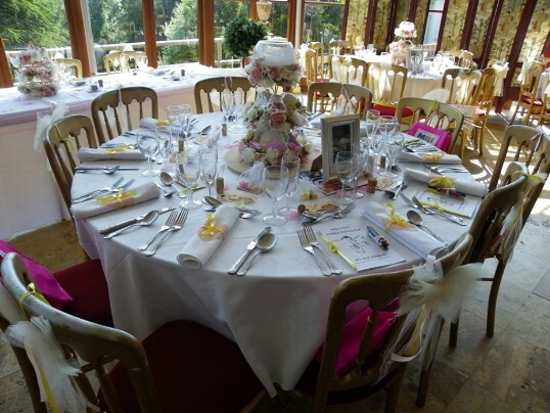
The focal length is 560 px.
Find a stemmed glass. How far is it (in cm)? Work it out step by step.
Position in the image: (189, 175)
Opposite edges: (189, 148), (189, 209)
Apparent size = 209 − 148 = 61 px
Physical size ≈ 15.6 cm
Distance = focal length × physical size / apparent size = 560 × 15.6 / 61 = 143.2 cm
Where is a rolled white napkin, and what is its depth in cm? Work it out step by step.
Position in the image: (116, 200)
Opposite edges: (72, 213), (157, 188)
Apparent size = √((157 − 72)² + (213 − 188)²) = 89 px
Physical size ≈ 22.3 cm
Distance = focal length × physical size / apparent size = 560 × 22.3 / 89 = 140.3 cm
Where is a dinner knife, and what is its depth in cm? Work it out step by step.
Position in the image: (131, 222)
Opposite edges: (99, 232), (175, 207)
Apparent size = √((175 − 99)² + (232 − 207)²) = 80 px
Physical size ≈ 18.6 cm
Distance = focal length × physical size / apparent size = 560 × 18.6 / 80 = 130.2 cm
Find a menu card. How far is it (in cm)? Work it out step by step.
Position in the image: (359, 244)
Opposite edges: (324, 224), (401, 262)
Apparent size = √((401 − 324)² + (262 − 224)²) = 86 px
Physical size ≈ 19.6 cm
Distance = focal length × physical size / apparent size = 560 × 19.6 / 86 = 127.6 cm
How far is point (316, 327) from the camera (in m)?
1.198
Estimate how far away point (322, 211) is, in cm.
140.1
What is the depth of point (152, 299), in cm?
130.2
